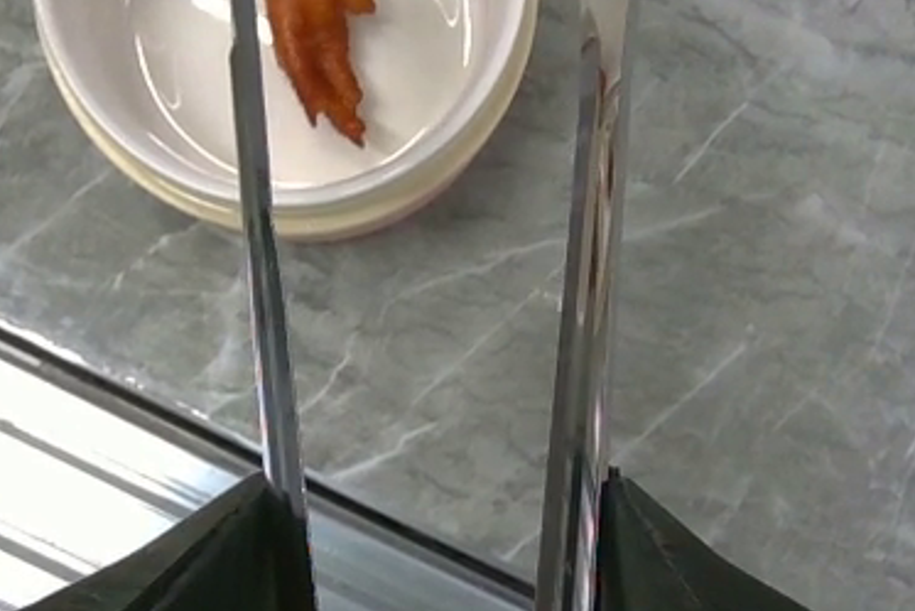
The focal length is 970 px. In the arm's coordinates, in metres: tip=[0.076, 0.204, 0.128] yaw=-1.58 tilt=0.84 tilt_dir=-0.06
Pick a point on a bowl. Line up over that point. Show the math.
Bowl: pixel (479, 69)
Spot straight below the gripper: (436, 434)
Gap right in the image ~ 0.010 m
Gap up in the image ~ 0.088 m
Image right, in the arm's axes = (cos(yaw), sin(yaw)) = (cos(-1.58), sin(-1.58)) = (-0.009, -1.000)
Image up, in the arm's axes = (-sin(yaw), cos(yaw)) = (1.000, -0.009)
Move = gap right * image right + gap up * image up = 0.010 * (-0.009, -1.000) + 0.088 * (1.000, -0.009) = (0.088, -0.011) m
Target = tip + move = (0.076, 0.204) + (0.088, -0.011) = (0.164, 0.193) m
Distance to move = sqrt(0.088**2 + (-0.011)**2) = 0.089 m
Lined up to begin with (within 0.02 m)? 0.089 >= 0.02, so no
